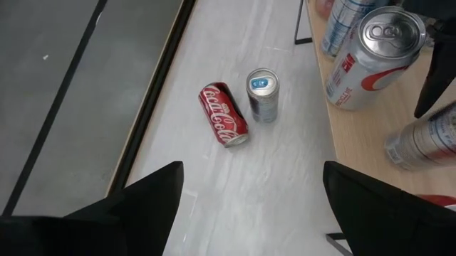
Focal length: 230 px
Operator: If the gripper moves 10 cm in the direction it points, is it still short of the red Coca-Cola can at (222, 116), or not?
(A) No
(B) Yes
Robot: B
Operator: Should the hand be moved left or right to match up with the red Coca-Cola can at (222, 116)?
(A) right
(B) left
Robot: B
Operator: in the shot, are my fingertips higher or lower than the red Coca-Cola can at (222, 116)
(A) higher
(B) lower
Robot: B
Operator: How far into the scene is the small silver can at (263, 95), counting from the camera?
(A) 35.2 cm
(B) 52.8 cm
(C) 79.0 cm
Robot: A
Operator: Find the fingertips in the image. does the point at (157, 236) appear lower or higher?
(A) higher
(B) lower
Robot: B
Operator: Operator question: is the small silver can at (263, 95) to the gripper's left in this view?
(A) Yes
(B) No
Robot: B
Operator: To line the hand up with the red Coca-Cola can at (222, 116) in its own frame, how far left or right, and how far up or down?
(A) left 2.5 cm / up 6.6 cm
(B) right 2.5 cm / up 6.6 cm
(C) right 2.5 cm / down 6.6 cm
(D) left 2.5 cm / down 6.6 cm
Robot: D
